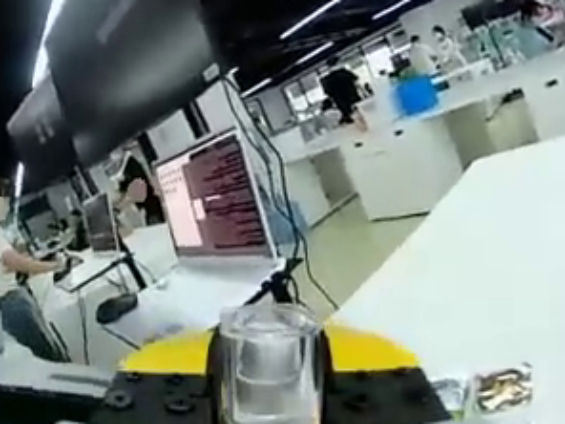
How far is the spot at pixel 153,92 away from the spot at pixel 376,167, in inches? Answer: 103.9 inches
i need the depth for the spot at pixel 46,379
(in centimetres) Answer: 13.1 centimetres
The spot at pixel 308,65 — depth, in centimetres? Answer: 535.2 centimetres
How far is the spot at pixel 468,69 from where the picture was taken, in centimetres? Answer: 453.0 centimetres
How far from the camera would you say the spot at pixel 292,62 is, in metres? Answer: 5.358 metres
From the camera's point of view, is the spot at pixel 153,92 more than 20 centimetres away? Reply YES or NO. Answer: YES
